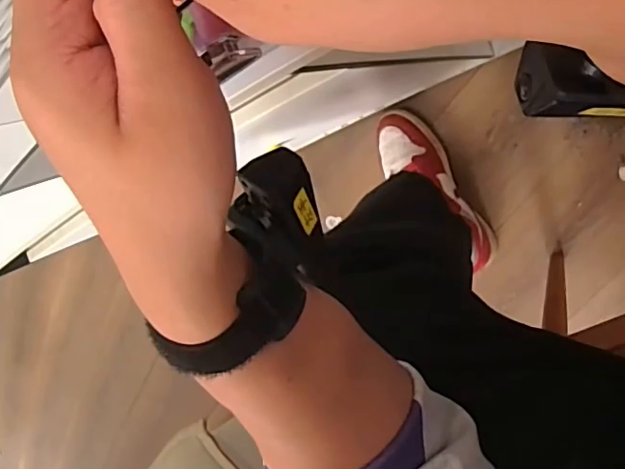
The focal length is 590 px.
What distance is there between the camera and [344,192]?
113.7 cm

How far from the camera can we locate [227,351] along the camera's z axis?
0.818 feet

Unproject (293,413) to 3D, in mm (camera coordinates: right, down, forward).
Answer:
(-13, 89, 287)

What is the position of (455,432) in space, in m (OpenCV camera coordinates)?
(0.089, 0.134, 0.371)

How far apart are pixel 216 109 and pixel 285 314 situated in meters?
0.11

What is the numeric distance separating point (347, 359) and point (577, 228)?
0.76 metres

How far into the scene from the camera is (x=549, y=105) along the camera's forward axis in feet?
0.61

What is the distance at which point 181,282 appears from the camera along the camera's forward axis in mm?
220

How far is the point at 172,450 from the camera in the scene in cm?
107.1

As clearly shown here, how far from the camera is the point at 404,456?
0.33 m

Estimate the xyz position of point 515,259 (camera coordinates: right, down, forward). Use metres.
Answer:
(0.358, 0.046, 1.000)

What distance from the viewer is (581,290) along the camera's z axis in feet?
3.13

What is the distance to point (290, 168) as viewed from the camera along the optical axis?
0.28 metres

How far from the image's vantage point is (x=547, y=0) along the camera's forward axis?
0.12 metres
